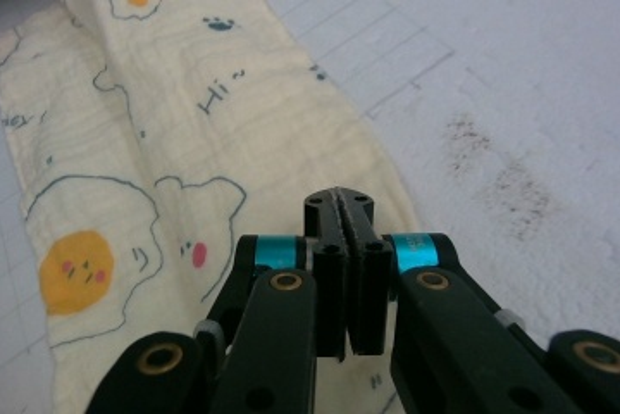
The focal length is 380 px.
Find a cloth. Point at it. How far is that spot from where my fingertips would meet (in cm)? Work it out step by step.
Where the fingertips would meet: pixel (325, 228), depth ≈ 11.2 cm
Cloth: pixel (183, 125), depth ≈ 16.1 cm
Forward = object depth − fingertip depth = 16.1 − 11.2 = 4.9 cm
Right of the fingertips ≈ -5.7 cm
Down from the fingertips ≈ -4.2 cm
Total distance = √(forward² + right² + down²) = √(4.9² + (-5.7)² + (-4.2)²) = 8.6 cm
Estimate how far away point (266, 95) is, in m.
0.160
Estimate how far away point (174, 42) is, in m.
0.184
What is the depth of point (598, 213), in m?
0.122
